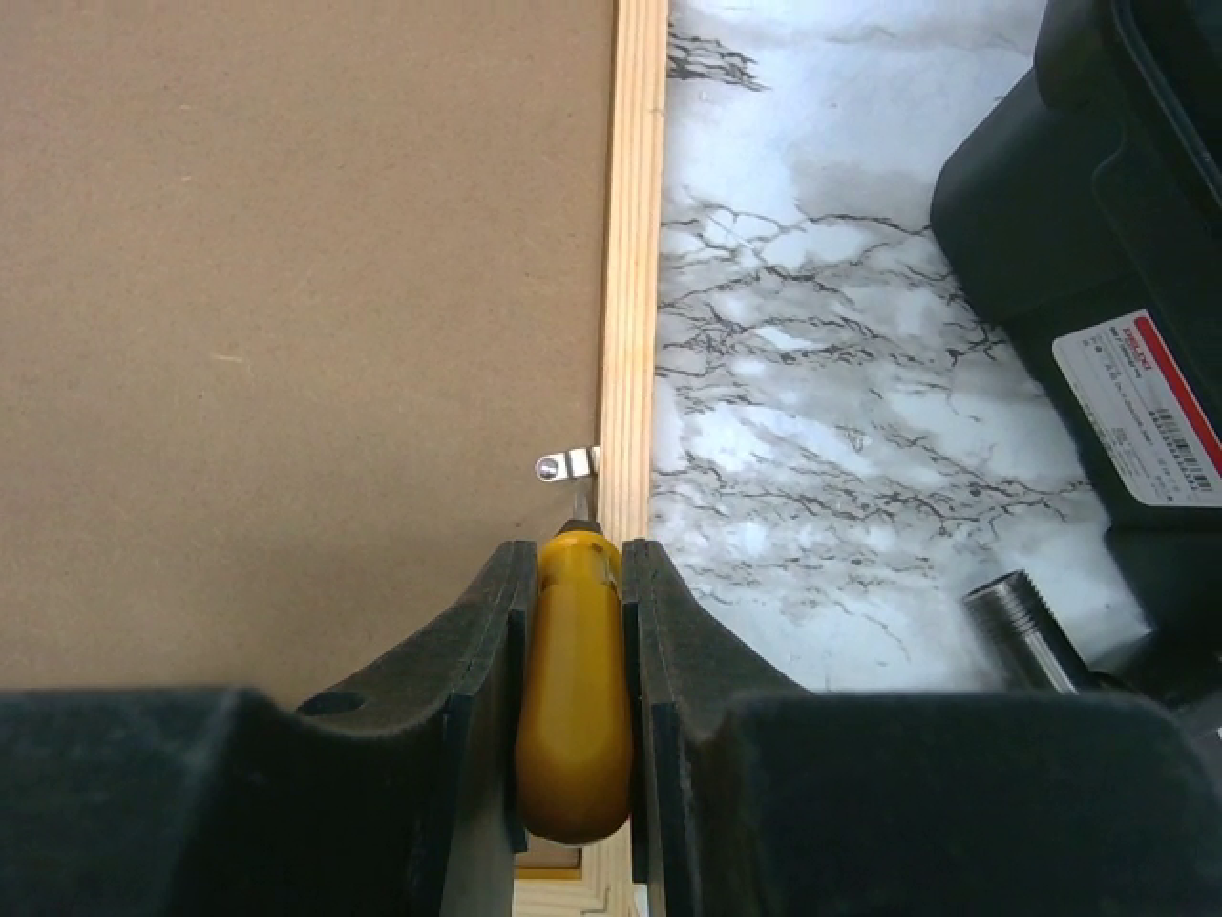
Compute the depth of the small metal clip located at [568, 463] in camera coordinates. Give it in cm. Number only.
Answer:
21.7
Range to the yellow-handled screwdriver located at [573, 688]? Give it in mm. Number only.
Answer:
102
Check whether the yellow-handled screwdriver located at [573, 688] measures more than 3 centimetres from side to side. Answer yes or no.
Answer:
no
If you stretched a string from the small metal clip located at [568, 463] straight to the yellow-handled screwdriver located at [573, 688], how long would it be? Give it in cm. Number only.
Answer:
11.9
